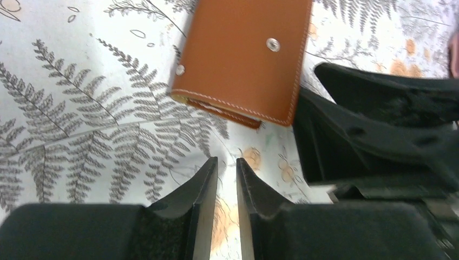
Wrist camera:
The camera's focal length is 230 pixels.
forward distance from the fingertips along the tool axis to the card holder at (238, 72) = 4.1 centimeters
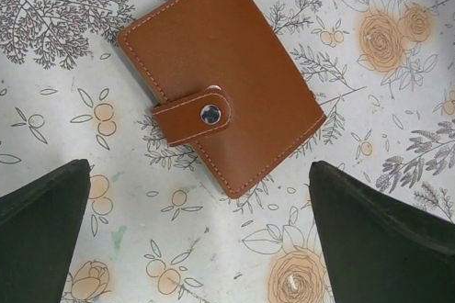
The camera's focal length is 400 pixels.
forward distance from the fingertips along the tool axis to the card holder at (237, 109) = 5.7 centimeters
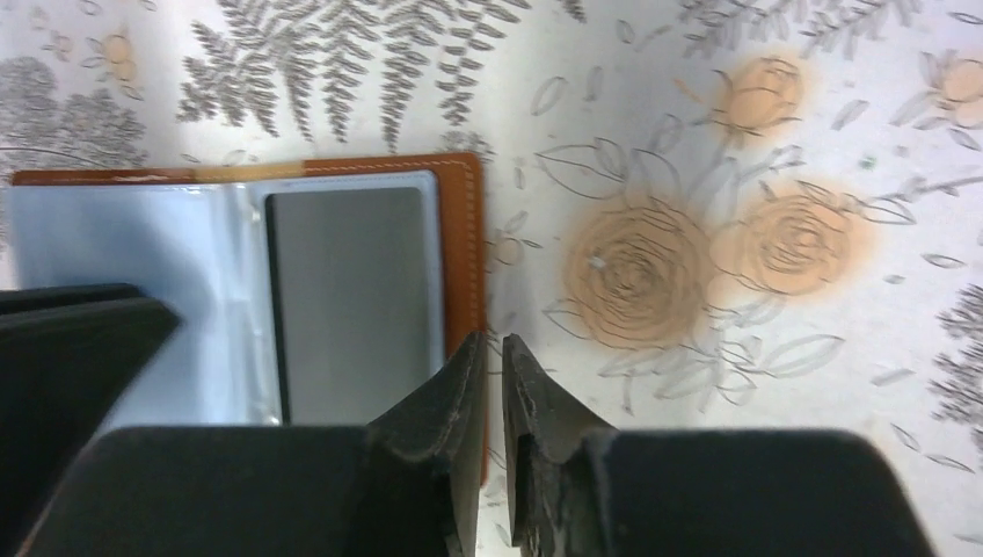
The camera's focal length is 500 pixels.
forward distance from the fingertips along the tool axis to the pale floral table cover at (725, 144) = 3.3 centimeters
